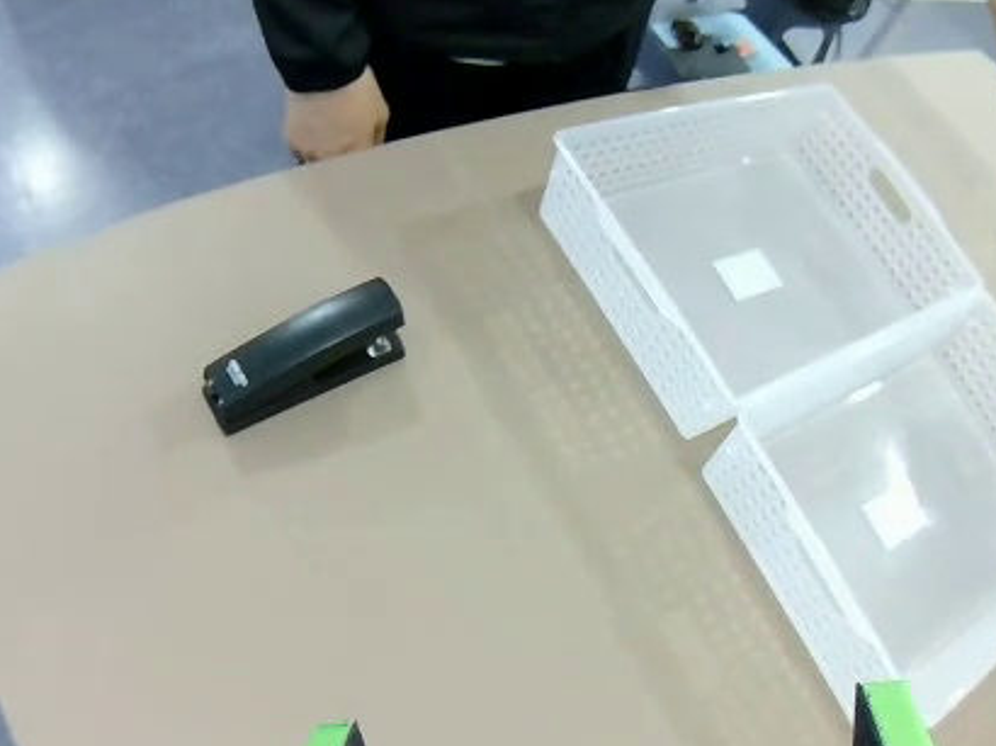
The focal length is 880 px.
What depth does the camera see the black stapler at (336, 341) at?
Around 465 mm.
